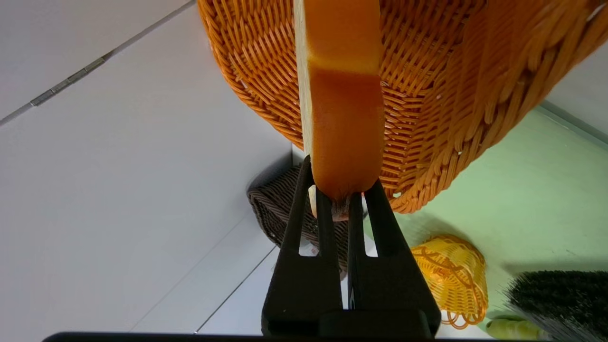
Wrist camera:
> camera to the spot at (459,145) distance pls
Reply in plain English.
The spot at (459,145) sits about 13.5cm away.
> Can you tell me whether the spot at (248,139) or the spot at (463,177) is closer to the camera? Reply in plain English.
Closer: the spot at (463,177)
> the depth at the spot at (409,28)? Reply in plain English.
Roughly 20.6cm.
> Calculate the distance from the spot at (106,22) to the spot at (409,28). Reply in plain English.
I'd say 18.8cm.
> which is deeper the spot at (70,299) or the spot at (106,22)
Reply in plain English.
The spot at (70,299) is further away.
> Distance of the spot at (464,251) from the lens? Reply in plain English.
The depth is 33.4cm.
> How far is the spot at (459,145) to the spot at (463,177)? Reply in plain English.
It comes to 16.3cm.
